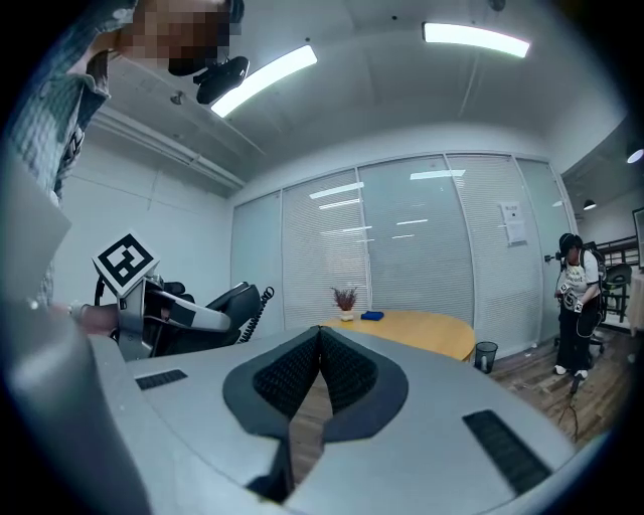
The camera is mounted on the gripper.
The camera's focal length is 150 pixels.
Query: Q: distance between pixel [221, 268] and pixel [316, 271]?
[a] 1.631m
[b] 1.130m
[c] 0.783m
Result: a
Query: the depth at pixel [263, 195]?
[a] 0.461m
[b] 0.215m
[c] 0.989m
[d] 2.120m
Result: d
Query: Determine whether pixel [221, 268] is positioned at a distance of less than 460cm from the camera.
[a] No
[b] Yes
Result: b
